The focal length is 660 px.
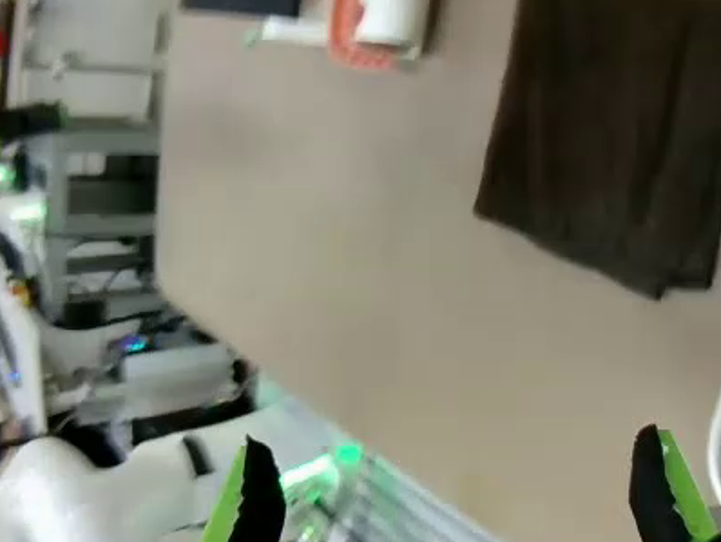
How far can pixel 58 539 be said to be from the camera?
1.886 ft

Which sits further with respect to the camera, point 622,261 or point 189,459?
point 189,459

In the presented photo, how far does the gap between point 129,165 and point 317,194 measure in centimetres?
208.3

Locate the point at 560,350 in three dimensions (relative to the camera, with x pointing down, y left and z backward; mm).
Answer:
(51, -126, -401)

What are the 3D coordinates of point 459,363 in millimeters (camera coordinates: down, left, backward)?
(67, -71, -471)

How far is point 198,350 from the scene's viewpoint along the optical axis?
87.01 inches

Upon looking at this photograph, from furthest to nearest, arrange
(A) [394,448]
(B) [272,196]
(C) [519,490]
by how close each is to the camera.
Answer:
(B) [272,196] > (A) [394,448] > (C) [519,490]

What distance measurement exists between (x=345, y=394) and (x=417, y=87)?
271 millimetres

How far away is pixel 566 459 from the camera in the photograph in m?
0.40

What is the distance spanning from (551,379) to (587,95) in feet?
0.59

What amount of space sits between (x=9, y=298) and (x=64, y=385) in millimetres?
404

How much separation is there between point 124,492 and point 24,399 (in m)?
1.83

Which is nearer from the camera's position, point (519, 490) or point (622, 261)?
point (622, 261)

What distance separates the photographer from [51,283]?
2.00 m

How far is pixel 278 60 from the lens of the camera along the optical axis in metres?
0.62

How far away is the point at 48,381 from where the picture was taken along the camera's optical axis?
7.017 ft

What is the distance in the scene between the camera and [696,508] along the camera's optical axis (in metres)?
0.10

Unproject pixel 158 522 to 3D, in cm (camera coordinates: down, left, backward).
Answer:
(27.9, 22.9, -67.7)

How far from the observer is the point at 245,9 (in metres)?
0.44

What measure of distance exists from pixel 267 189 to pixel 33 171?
1.80 meters

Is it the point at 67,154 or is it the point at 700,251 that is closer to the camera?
the point at 700,251

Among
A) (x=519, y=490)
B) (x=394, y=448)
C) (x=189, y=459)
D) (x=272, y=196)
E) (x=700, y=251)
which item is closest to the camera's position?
(x=700, y=251)

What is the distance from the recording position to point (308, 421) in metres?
0.84
